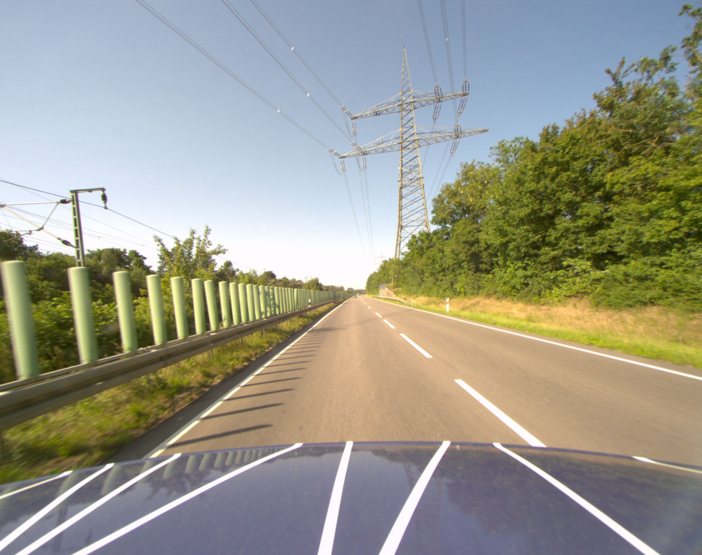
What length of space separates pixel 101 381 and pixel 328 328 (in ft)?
36.3

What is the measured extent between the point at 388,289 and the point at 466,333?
5264cm

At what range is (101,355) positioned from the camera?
606 cm

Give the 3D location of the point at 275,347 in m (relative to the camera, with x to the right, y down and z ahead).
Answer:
(-2.50, 2.34, 9.31)

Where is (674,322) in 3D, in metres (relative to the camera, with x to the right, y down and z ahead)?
(9.83, 1.38, 8.68)

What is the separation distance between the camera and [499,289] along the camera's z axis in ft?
67.2

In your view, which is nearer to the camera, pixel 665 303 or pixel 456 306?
pixel 665 303

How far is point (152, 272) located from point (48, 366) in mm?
62758

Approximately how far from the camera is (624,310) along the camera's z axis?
10622mm

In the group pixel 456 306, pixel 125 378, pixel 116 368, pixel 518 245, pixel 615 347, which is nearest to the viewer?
pixel 125 378

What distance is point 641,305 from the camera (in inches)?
402

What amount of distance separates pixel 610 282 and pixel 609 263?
2.07m

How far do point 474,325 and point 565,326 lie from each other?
11.4 ft

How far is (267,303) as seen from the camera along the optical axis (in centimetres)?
1143

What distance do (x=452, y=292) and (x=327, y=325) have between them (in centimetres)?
1865

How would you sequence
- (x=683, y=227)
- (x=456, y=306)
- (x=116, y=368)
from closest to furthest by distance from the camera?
1. (x=116, y=368)
2. (x=683, y=227)
3. (x=456, y=306)

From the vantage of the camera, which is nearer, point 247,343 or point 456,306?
point 247,343

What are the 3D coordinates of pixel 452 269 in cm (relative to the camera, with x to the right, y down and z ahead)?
(1004, -68, 2851)

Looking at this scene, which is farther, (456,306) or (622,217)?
(456,306)

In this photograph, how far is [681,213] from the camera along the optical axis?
9609 mm

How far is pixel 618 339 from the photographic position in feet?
29.3

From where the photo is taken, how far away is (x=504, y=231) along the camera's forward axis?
1727cm

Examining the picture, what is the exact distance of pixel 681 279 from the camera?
9.20 m
